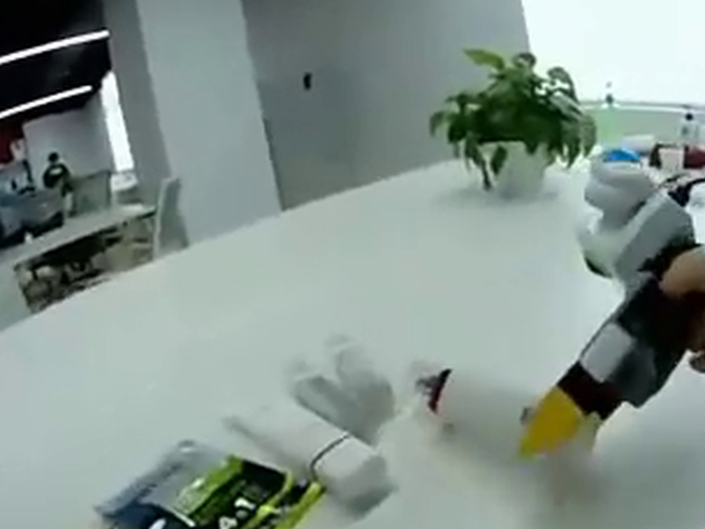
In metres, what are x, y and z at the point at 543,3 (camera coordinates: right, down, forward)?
(1.028, -1.464, 2.292)

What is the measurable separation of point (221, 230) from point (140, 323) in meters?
2.557

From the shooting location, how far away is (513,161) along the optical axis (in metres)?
1.086

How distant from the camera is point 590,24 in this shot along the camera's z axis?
2.159m

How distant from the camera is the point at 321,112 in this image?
3826 mm

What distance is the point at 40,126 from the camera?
5.090 meters

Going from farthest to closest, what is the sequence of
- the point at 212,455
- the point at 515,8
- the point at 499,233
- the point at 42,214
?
1. the point at 42,214
2. the point at 515,8
3. the point at 499,233
4. the point at 212,455

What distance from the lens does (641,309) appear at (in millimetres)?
251

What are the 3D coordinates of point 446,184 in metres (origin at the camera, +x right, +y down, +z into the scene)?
(0.269, -0.234, 1.397)

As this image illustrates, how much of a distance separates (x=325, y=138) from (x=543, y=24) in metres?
2.003

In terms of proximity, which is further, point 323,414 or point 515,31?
point 515,31

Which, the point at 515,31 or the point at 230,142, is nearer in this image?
the point at 515,31

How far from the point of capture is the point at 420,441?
1.219ft

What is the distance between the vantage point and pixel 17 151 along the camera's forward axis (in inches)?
193.95

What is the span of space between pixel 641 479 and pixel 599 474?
3.2 centimetres

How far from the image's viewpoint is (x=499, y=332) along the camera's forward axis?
0.517 metres

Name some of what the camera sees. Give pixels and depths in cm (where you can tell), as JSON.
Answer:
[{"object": "potted plant", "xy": [513, 119], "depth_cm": 103.0}, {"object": "white bottle", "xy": [464, 397]}]

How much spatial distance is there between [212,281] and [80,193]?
327.5 cm
